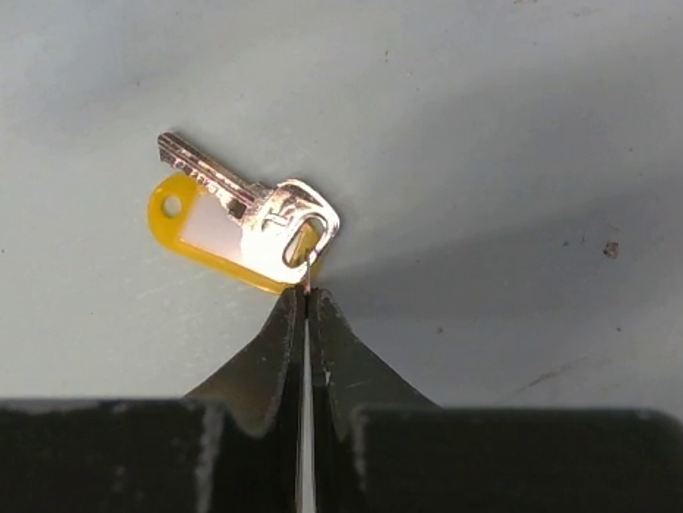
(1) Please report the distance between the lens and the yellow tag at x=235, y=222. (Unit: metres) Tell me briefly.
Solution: About 0.151 m.
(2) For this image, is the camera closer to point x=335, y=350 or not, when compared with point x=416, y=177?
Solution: yep
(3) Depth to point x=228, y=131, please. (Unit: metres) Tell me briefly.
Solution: Around 0.155 m.
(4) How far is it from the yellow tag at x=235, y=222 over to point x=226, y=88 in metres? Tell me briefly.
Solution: Roughly 0.037 m.
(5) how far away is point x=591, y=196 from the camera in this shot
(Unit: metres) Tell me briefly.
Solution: Around 0.151 m.
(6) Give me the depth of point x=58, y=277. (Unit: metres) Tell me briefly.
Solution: 0.163 m or so.
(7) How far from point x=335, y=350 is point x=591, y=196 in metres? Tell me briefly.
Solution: About 0.089 m.
